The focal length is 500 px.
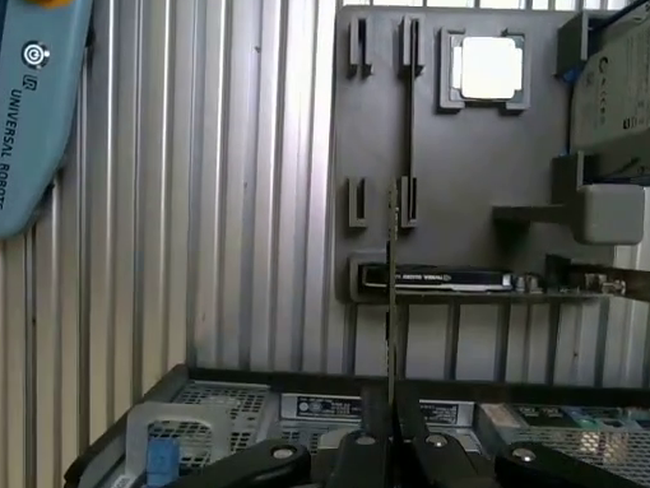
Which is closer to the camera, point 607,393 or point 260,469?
point 260,469

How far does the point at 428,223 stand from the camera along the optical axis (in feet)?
1.21

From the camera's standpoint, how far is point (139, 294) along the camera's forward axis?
1.239 feet

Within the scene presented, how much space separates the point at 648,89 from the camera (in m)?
0.27

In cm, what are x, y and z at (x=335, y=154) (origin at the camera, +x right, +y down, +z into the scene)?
(0.8, -6.5, 37.0)

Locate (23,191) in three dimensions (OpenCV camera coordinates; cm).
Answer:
(-19.8, -3.4, 33.7)

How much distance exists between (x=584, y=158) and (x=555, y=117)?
4.5 cm

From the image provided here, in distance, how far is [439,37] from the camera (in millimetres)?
361

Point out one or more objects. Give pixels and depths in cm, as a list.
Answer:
- computer case (450, 410): 36.5 cm
- ribbed table (222, 200): 37.7 cm

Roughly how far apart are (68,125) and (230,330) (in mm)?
179

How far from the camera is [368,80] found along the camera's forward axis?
36.5 cm

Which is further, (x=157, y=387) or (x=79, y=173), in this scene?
(x=79, y=173)

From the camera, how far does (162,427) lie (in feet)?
0.83

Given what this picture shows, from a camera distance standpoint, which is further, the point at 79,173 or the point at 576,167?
the point at 79,173

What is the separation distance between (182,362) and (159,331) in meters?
0.03

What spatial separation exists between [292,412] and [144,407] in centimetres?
14.4

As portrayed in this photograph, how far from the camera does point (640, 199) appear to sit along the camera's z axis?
9.05 inches

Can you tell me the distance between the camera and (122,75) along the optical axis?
1.219ft
